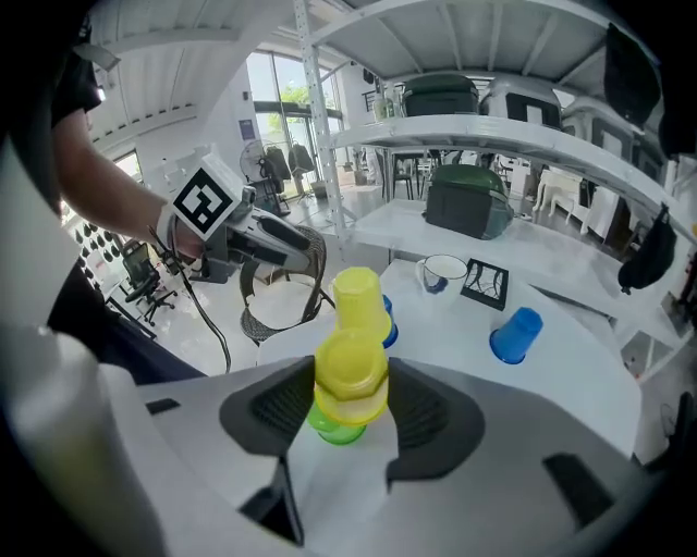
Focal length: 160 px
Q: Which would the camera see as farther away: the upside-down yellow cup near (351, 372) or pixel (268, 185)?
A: Pixel (268, 185) is further.
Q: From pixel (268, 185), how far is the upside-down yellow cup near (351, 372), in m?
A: They're about 3.949m apart.
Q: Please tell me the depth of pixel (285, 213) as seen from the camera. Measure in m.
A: Looks like 2.974m.
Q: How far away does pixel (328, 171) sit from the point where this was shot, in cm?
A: Estimated at 54.8cm.
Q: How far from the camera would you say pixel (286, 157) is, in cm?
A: Somewhere near 328.2cm.
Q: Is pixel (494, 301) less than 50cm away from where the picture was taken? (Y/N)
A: Y
